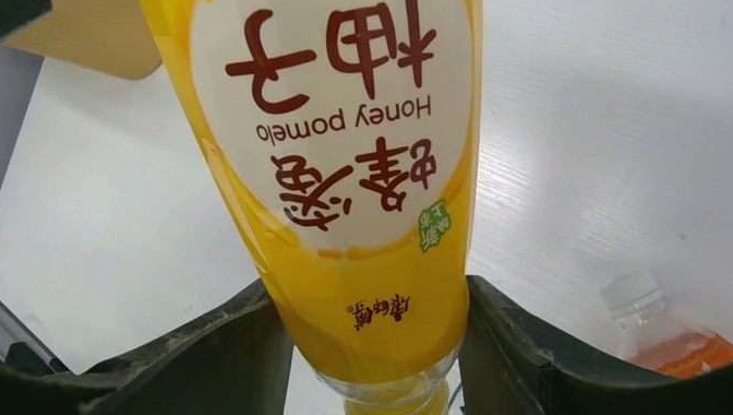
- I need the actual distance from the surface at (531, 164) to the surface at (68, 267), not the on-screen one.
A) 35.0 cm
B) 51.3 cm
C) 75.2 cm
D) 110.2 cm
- B
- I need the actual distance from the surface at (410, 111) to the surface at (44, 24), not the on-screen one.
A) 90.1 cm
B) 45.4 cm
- B
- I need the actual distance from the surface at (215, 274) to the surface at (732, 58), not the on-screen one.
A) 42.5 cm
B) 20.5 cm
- A
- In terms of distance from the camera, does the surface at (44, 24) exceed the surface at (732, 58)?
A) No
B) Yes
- B
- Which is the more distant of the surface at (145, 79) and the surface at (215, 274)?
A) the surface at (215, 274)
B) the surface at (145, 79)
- B
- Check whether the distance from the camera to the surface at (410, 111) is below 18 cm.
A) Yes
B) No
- A
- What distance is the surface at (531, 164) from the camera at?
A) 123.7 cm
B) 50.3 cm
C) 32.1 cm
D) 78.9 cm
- C
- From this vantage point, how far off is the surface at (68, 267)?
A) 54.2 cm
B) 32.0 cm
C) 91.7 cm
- A
